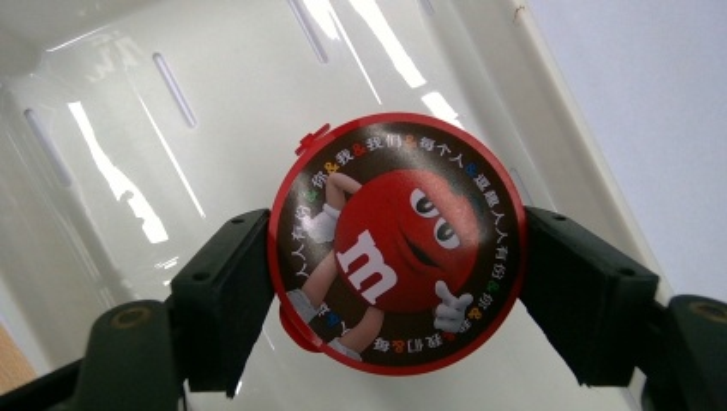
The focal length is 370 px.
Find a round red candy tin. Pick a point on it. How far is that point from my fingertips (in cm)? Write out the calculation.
Where the fingertips would meet: at (392, 227), depth ≈ 11.2 cm
Round red candy tin: at (396, 235), depth ≈ 8.2 cm
Forward = object depth − fingertip depth = 8.2 − 11.2 = -3.0 cm
Right of the fingertips ≈ -0.1 cm
Down from the fingertips ≈ 0.0 cm
Distance = √(forward² + right² + down²) = √((-3.0)² + (-0.1)² + 0.0²) = 3.0 cm
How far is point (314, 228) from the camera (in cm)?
8.3
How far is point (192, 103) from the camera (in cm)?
16.0
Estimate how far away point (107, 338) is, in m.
0.06
